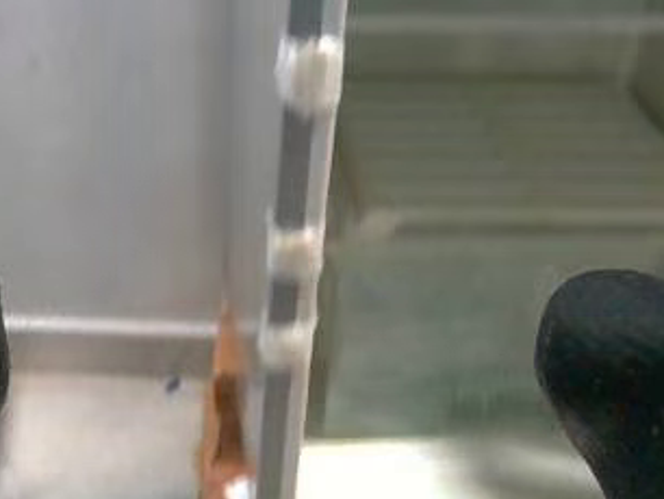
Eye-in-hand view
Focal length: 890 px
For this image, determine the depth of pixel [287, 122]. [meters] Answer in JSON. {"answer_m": 0.516}
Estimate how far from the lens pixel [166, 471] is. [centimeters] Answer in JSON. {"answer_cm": 104.2}
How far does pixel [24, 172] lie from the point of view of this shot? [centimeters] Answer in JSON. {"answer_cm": 99.3}
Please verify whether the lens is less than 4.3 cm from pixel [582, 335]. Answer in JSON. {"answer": false}
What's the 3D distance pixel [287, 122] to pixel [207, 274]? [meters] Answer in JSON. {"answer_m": 0.602}
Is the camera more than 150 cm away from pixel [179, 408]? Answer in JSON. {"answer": false}
